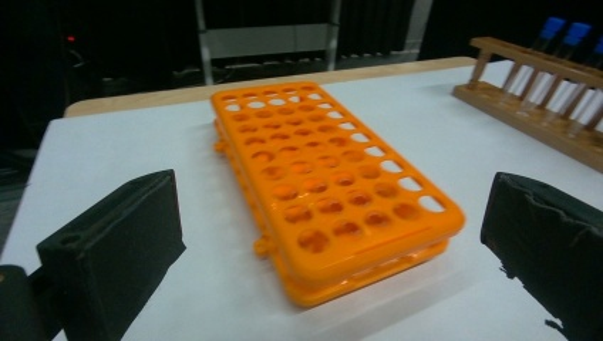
How far back from the lens is the orange rack at (334, 185)? (Unit: meters)
0.221 meters.
How far back from the lens is the wooden rack at (541, 118)? (Unit: meters)
0.396 meters.
How far back from the lens is pixel (26, 201)? (Unit: meters)
0.259 meters.
How far back from the lens is pixel (273, 246)? (Unit: meters)
0.205 meters.
How far back from the lens is pixel (558, 95)? (Unit: meters)
0.500 meters.
How far back from the lens is pixel (242, 283)? (Unit: meters)
0.209 meters.
From the camera's point of view, which is nearer: pixel (37, 144) or pixel (93, 37)?
Pixel (37, 144).
i need the depth for pixel (243, 323)
(Unit: meters)
0.188 meters.
